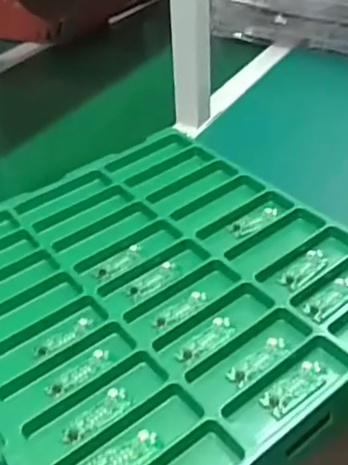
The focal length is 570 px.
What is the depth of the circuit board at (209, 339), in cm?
47.8
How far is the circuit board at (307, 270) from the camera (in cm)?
53.9
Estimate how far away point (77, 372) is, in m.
0.457
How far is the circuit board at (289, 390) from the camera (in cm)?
43.7
